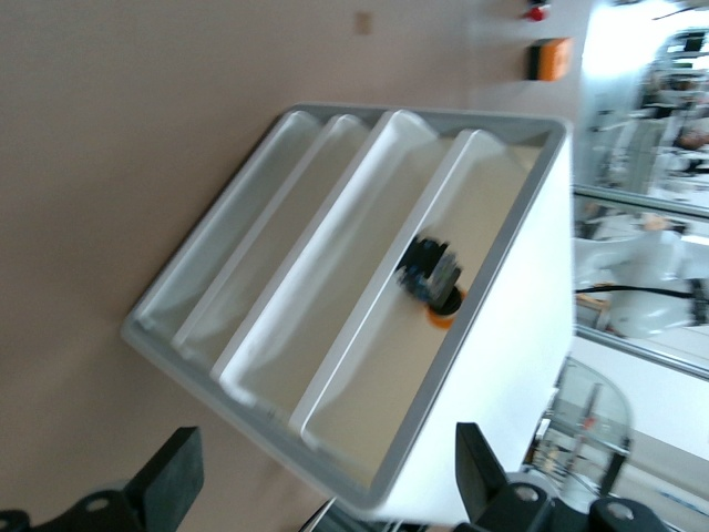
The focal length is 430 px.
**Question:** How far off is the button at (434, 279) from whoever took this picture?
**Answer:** 29.3 cm

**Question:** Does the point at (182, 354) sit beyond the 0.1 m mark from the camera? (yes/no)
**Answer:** yes

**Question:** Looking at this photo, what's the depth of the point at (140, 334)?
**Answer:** 36.5 cm

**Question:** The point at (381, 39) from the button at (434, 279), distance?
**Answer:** 39.1 cm

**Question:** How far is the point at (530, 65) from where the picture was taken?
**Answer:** 93.9 cm

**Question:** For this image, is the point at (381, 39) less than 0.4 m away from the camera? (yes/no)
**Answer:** no

